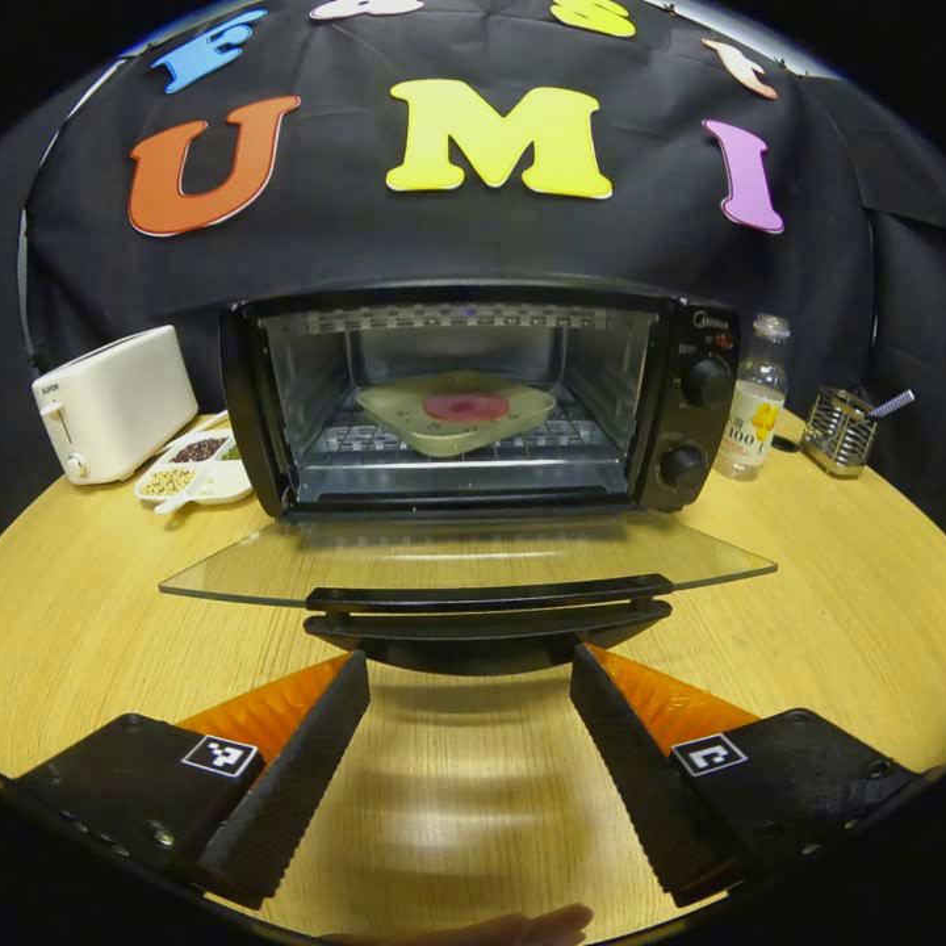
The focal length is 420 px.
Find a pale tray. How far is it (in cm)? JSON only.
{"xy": [414, 427], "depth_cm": 30.3}
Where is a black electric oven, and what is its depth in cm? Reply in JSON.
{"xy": [480, 394], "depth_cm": 35.7}
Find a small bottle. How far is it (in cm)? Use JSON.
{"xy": [756, 401], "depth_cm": 30.7}
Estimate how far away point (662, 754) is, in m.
0.068
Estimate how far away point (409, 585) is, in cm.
25.7
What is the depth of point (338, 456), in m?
0.305
